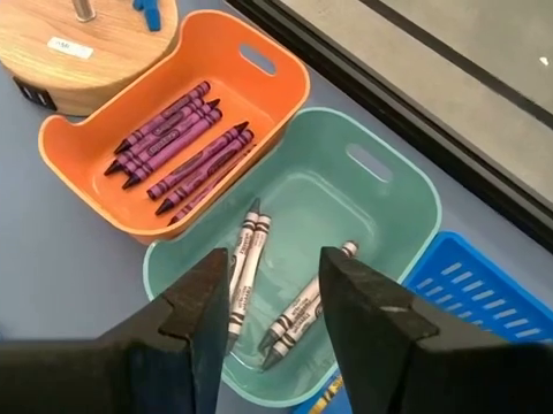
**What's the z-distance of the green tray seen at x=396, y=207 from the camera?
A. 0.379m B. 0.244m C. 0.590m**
B. 0.244m

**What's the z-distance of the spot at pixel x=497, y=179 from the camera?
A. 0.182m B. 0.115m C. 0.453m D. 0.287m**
D. 0.287m

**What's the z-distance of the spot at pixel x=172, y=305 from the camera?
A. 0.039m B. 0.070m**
B. 0.070m

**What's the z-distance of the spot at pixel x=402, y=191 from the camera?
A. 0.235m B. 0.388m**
A. 0.235m

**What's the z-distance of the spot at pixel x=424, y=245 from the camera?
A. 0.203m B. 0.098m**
A. 0.203m

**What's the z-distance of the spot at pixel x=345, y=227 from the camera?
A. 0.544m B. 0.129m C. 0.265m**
C. 0.265m

